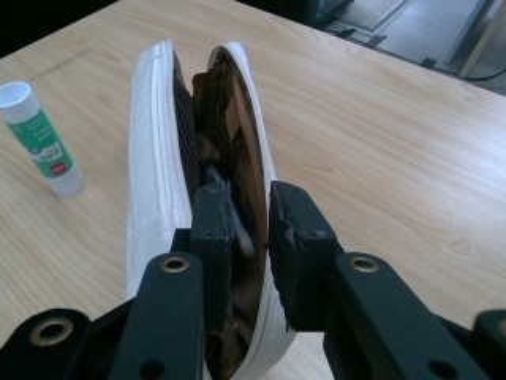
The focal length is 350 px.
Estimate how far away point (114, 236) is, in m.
0.26
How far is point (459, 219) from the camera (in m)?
0.25
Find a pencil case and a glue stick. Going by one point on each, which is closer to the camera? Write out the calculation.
Pencil case: pixel (157, 159), depth ≈ 15.2 cm
Glue stick: pixel (35, 138), depth ≈ 23.2 cm
Comparison: 15.2 < 23.2
Answer: pencil case
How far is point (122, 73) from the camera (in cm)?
38.4
